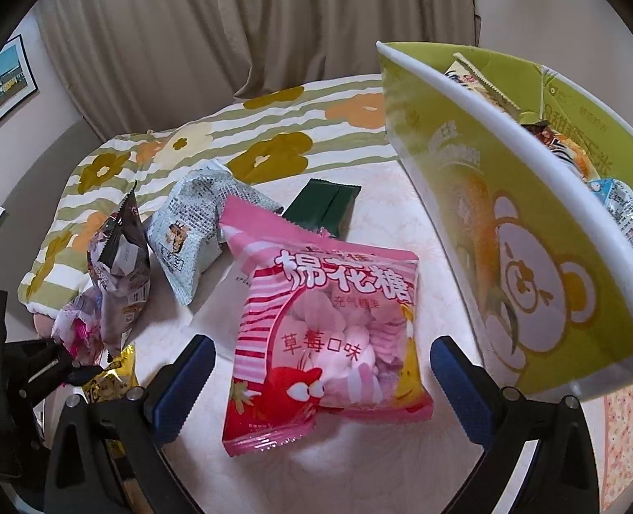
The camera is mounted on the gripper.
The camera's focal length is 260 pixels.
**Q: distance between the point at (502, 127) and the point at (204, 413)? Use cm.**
20.1

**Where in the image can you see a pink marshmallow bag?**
(324, 336)

